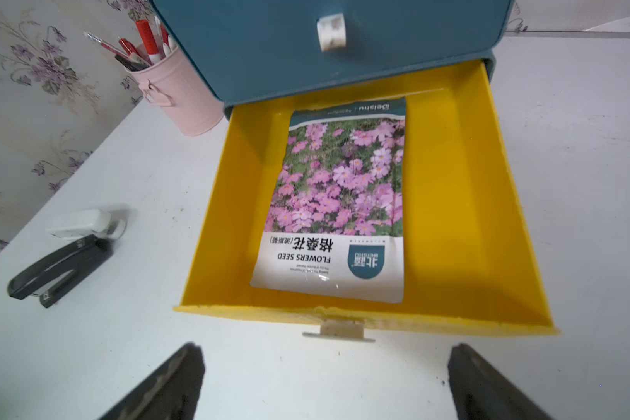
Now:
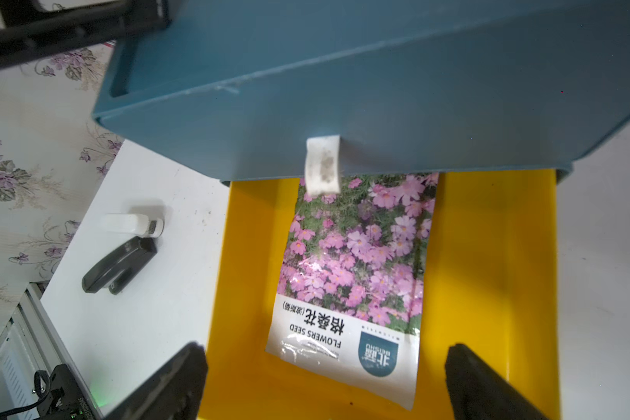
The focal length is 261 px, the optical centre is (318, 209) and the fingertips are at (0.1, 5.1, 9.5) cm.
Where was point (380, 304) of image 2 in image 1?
[366, 218]
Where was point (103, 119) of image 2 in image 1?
out of view
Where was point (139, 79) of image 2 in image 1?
out of view
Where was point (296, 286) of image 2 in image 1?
[284, 222]
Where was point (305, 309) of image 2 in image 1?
[293, 238]
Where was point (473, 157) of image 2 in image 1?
[427, 41]
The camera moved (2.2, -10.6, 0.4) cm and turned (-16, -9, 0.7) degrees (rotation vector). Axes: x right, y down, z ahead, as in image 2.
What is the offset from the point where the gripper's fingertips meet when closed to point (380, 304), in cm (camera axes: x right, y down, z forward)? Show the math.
Match in image 1: (366, 218)
Lens distortion: small
Corrected for the turn = (366, 218) rotated by (16, 9, -0.7) degrees = (412, 141)
Shift in y = 141 − 304 = -163 px
Pixels from centre = 141 − 209 = -68 px
Depth = (focal length × move down − pixels from centre × move ahead) / shift = (261 × (-10.6) − (-68) × 0.4) / (-163) = (-2766.6 − (-27.2)) / (-163) = -2739.4 / (-163) = 16.8 cm
Right of the camera ≈ 4.0 cm
Down from the camera ≈ 5.7 cm
Offset = (right, down, depth) − fingertips = (4.0, 5.7, 16.8) − (0.1, 5.1, 9.5) = (3.9, 0.6, 7.3) cm
Between the fingers? no
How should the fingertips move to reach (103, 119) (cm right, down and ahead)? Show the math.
Match in image 1: out of view, so can't triangulate
Depth by eye ≈ 10.4 cm
Right of the camera ≈ -8.6 cm
Down from the camera ≈ -3.4 cm
Offset = (right, down, depth) − fingertips = (-8.6, -3.4, 10.4) − (0.1, 5.1, 9.5) = (-8.7, -8.5, 0.9) cm
Between the fingers? no
